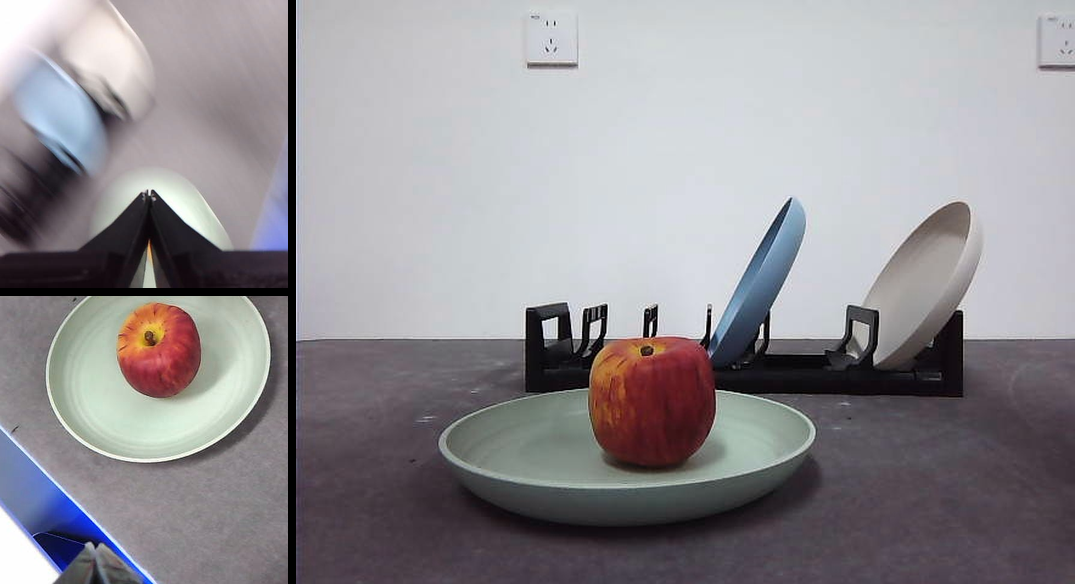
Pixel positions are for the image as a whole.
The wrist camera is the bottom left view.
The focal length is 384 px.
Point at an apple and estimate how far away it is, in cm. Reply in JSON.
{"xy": [157, 349], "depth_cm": 30.4}
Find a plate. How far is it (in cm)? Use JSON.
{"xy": [97, 407], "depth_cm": 37.3}
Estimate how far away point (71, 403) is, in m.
0.377
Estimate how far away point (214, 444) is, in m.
0.338
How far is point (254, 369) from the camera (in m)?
0.335
